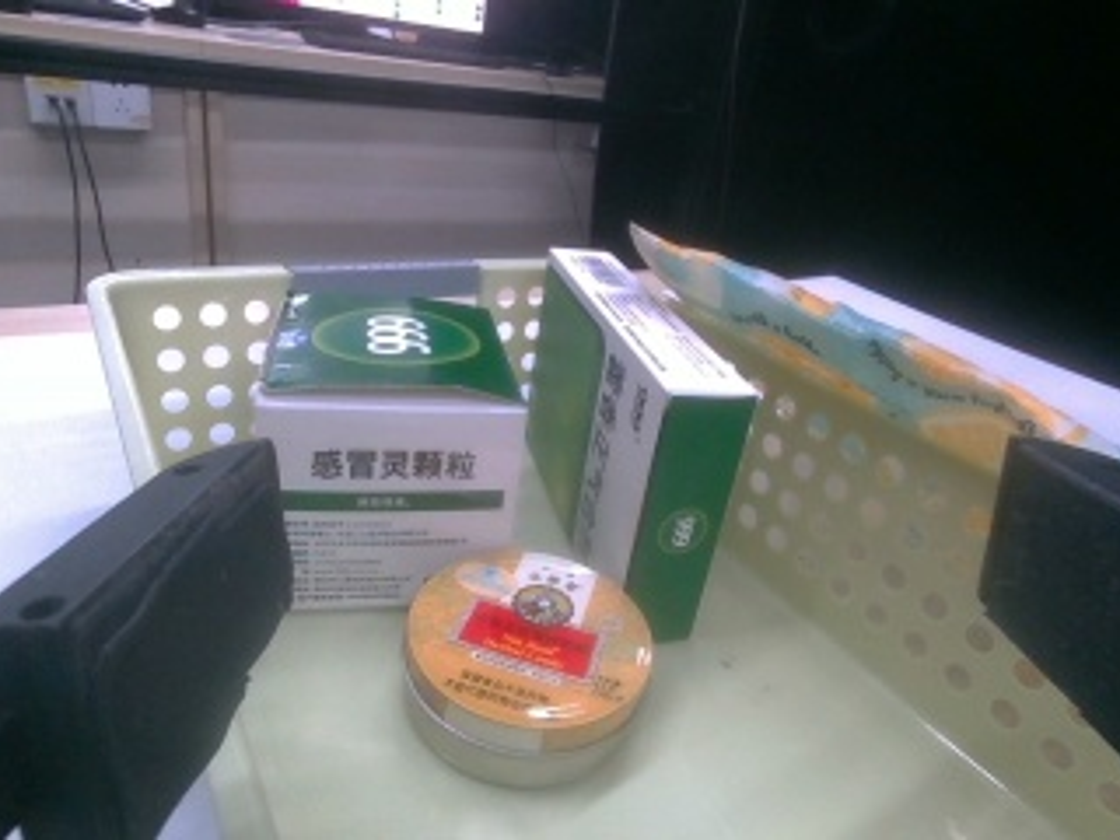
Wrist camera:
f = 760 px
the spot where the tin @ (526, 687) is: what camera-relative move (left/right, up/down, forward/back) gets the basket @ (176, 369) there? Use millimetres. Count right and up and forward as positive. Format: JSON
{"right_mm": 128, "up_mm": -87, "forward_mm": -73}
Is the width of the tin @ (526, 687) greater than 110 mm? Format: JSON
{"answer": false}
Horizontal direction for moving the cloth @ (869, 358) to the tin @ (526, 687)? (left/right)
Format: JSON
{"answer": "left"}
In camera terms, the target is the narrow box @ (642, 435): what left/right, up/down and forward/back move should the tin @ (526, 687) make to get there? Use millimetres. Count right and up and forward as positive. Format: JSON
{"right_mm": 33, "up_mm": 65, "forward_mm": 27}
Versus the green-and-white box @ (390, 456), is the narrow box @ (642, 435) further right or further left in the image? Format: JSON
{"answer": "right"}
